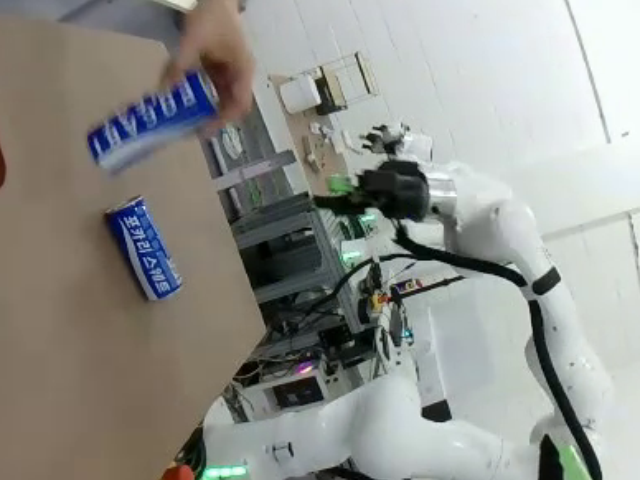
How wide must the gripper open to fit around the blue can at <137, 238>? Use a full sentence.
A gripper closing on the blue can at <137, 238> needs an opening of about 5.1 centimeters.

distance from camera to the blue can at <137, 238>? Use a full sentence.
The camera sees the blue can at <137, 238> at a depth of 72.2 centimeters.

